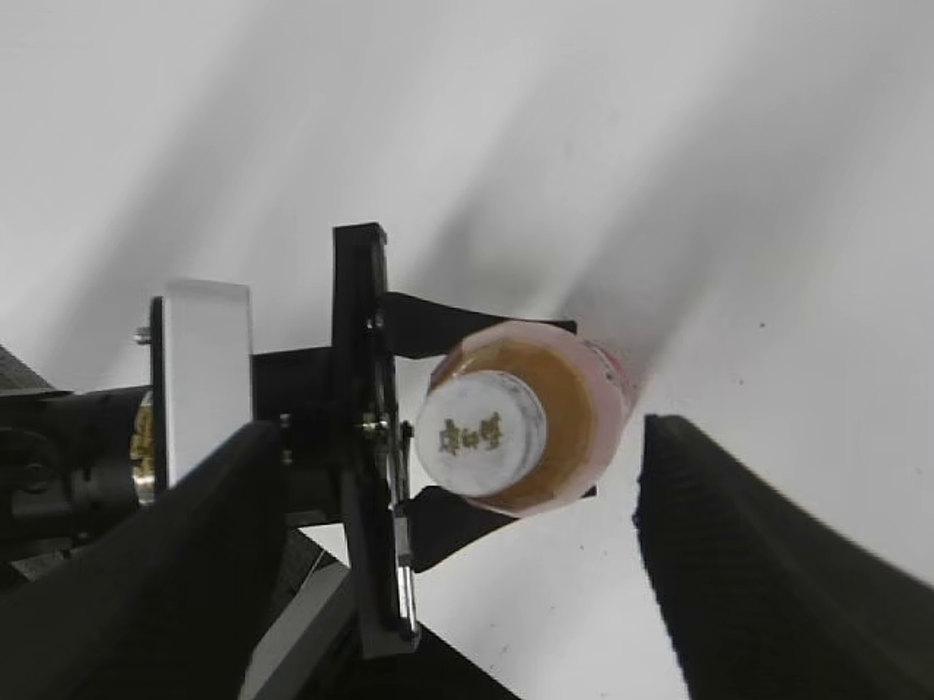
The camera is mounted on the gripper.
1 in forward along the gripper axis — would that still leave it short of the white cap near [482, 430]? yep
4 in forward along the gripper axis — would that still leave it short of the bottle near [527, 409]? nope
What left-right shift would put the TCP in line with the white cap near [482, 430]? Roughly 0.2 in right for the white cap near [482, 430].
